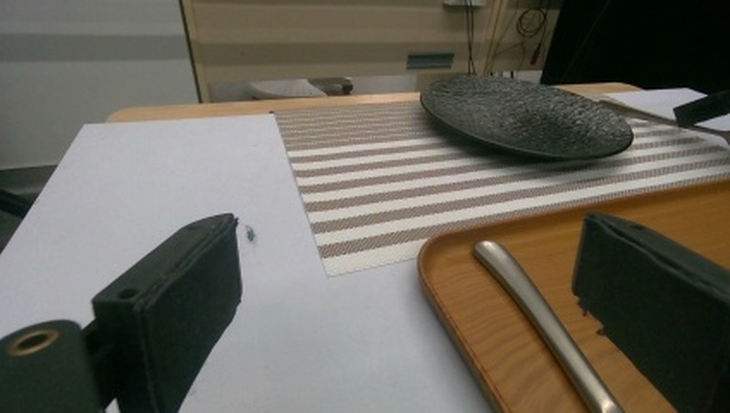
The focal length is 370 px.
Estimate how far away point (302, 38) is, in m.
1.328
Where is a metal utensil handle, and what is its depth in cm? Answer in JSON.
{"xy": [493, 253], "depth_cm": 21.9}
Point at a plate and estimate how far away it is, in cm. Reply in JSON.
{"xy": [527, 117], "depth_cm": 39.7}
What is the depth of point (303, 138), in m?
0.345
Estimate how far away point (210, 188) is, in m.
0.270
